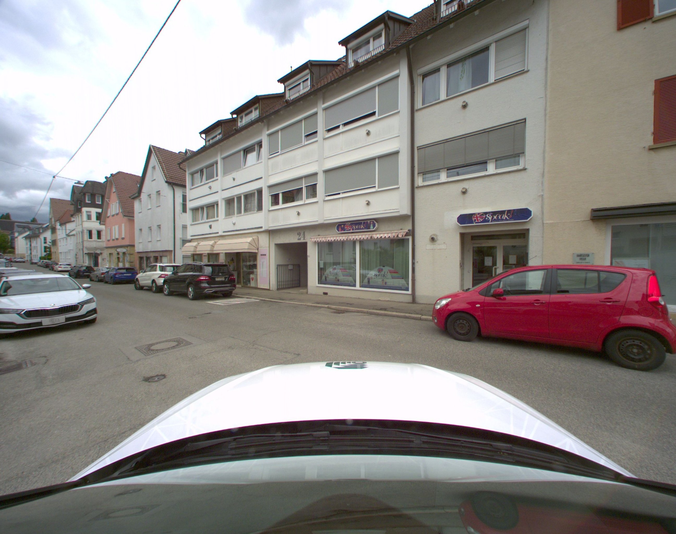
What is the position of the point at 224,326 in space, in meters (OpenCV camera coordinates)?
(-3.06, 1.57, 6.54)

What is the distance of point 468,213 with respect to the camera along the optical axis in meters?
8.24

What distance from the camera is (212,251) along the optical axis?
17.2 m

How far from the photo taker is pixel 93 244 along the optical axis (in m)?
43.8

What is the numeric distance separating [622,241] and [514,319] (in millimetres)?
4761

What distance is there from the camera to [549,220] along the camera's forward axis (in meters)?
7.16

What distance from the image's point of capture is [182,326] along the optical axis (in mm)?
6780

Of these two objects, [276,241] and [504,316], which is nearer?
[504,316]

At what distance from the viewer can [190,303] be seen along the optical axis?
11.0 meters

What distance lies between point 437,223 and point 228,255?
14.0m

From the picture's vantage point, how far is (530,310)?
4.51 meters

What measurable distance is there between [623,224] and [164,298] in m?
17.3

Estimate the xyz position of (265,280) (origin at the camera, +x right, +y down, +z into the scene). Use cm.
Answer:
(-450, 87, 1465)

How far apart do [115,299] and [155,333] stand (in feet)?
29.6

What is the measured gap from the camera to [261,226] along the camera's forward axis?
14.5m

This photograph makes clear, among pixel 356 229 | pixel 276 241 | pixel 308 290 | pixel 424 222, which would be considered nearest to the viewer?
pixel 424 222

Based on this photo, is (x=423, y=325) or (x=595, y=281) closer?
(x=595, y=281)

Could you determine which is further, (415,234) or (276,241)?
(276,241)

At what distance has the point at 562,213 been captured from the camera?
697 cm

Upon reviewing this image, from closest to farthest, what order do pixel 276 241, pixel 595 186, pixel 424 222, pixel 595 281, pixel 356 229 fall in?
pixel 595 281 → pixel 595 186 → pixel 424 222 → pixel 356 229 → pixel 276 241

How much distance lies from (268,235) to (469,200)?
10.3m

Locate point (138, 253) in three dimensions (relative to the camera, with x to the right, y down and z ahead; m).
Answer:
(-22.48, -1.27, 27.82)

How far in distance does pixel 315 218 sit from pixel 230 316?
584 cm
